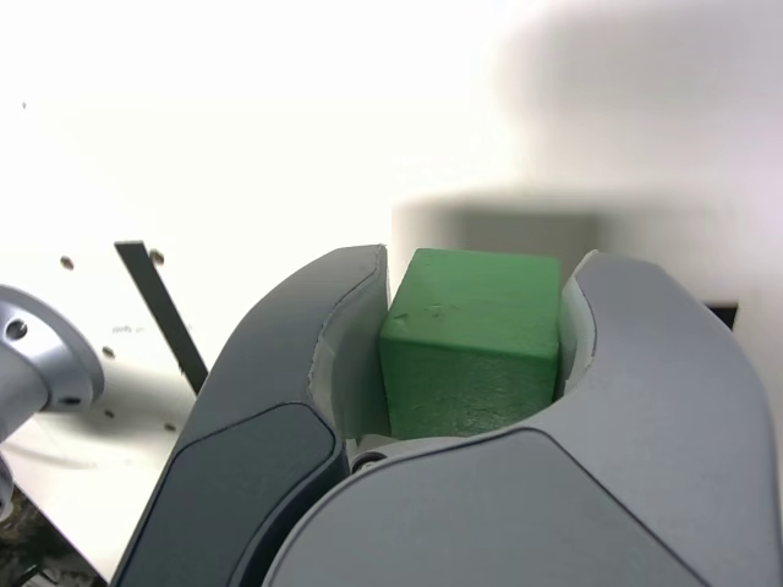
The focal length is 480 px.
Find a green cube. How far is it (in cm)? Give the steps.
Location: (469, 333)
Endpoints: (381, 343), (558, 347)
Apparent size = √((558 - 381)² + (347 - 343)²) = 177 px
Real size ≈ 3.7 cm
Depth = focal length · real size / apparent size = 480 · 3.7 / 177 = 10.0 cm
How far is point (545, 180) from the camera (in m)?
0.178
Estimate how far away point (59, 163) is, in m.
0.230
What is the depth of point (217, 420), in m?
0.073
